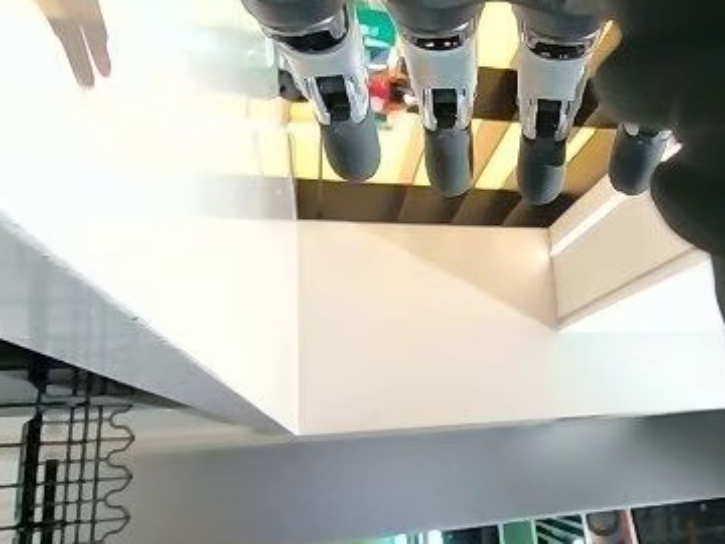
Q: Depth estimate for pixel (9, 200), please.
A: 9.8 cm
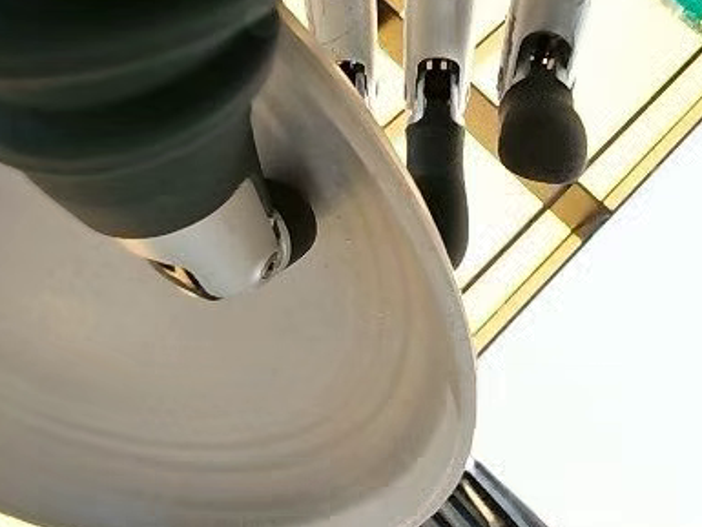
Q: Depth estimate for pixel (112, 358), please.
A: 20.4 cm
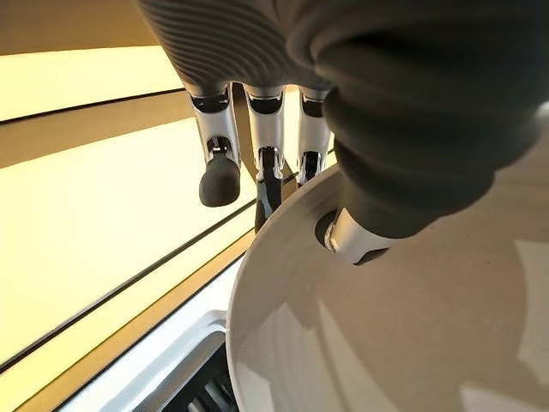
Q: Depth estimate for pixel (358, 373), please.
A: 18.2 cm
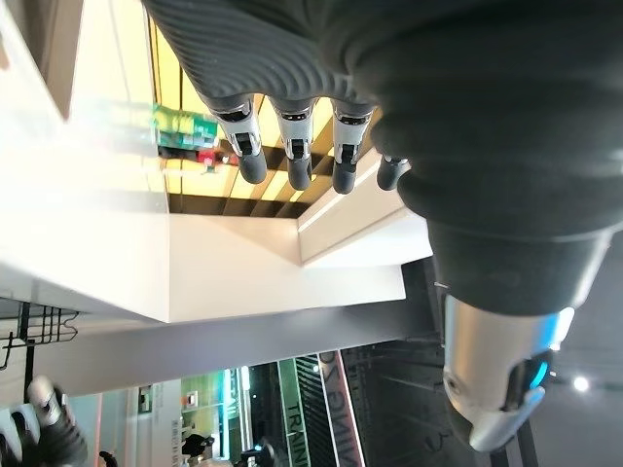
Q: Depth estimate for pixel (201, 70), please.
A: 9.5 cm
